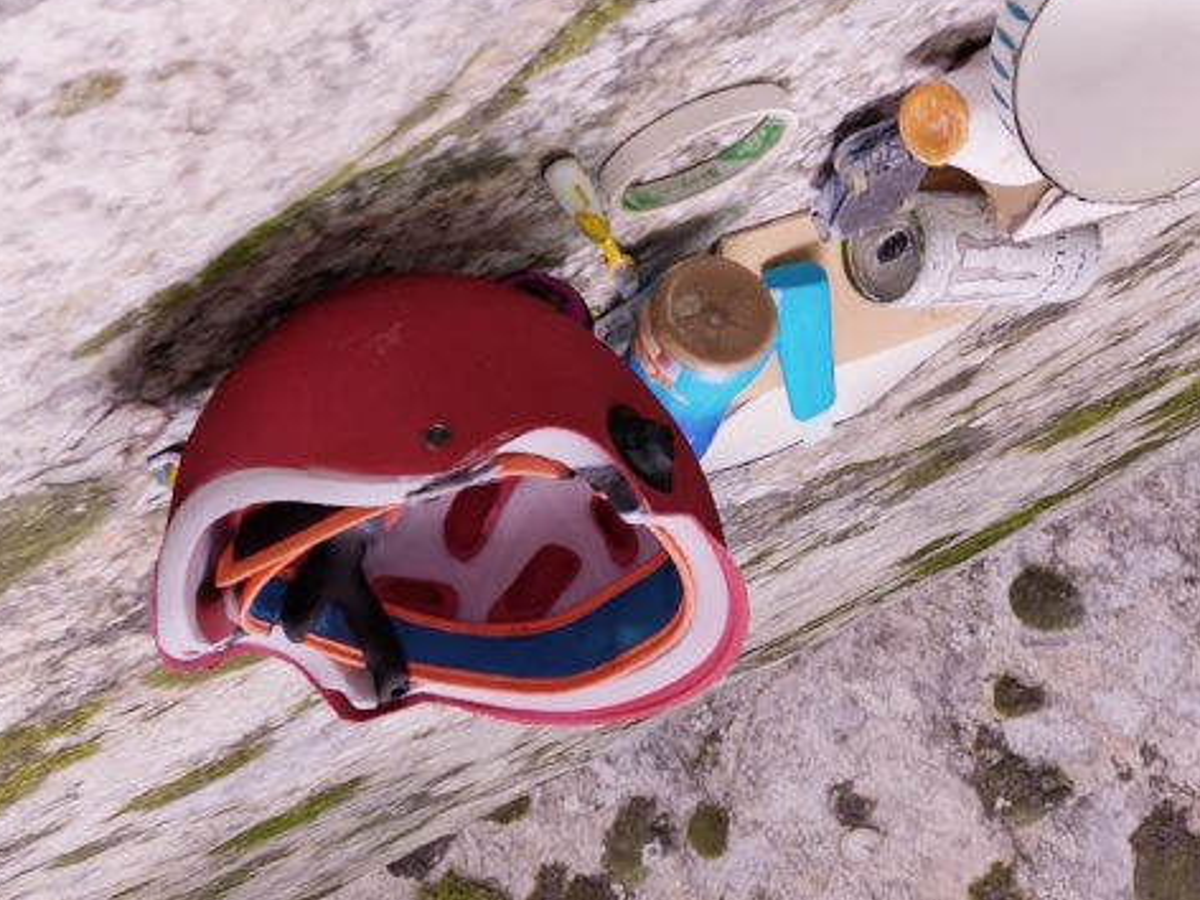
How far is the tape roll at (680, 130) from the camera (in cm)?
96.3
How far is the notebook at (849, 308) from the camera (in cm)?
121.9
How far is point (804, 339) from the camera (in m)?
1.220
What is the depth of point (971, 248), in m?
1.154
